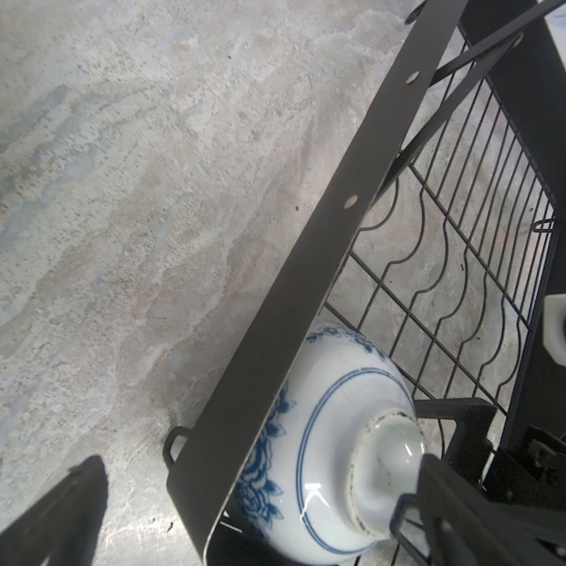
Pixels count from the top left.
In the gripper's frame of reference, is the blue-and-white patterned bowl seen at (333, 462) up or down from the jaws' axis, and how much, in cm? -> 2.4 centimetres down
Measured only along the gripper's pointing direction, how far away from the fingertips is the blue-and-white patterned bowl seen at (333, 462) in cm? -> 2.1 centimetres
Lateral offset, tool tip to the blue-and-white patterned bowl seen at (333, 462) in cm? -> 2.9 centimetres to the right
